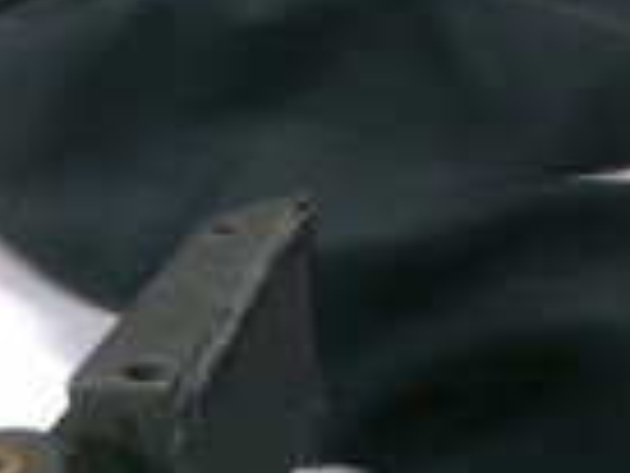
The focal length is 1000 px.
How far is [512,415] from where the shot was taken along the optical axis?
12.8 centimetres

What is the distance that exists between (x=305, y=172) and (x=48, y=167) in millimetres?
55

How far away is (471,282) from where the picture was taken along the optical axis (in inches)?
5.57

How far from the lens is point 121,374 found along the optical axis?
0.242ft

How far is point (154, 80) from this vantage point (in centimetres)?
20.7

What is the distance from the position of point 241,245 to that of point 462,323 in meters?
0.05

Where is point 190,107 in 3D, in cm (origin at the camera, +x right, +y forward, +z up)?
(-2.3, 20.6, 2.6)

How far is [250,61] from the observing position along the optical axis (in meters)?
0.20

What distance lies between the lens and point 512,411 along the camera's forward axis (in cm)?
12.8

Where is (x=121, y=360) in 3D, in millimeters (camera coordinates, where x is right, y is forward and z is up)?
(-13, 75, -9)

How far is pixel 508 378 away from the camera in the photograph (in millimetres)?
128

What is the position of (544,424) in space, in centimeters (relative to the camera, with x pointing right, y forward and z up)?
(2.9, 12.4, -2.4)

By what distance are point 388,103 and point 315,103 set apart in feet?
0.05

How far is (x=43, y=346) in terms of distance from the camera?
21.6cm

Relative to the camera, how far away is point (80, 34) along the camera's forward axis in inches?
8.34
